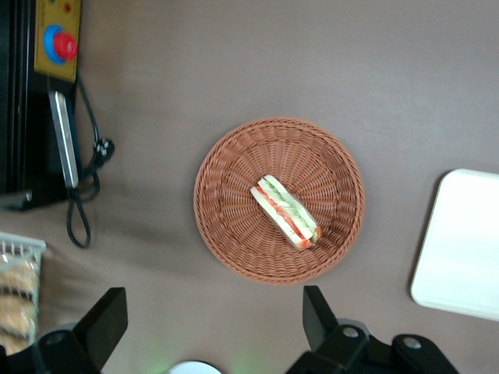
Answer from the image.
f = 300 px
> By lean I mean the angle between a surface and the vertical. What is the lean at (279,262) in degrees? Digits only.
37
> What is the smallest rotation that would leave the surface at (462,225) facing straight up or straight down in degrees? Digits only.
1
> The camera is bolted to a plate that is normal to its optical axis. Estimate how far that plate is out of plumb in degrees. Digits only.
80
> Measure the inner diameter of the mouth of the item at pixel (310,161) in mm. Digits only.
273
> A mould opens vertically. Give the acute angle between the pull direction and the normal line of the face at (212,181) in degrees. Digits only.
60
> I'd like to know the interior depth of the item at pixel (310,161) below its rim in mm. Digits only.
43
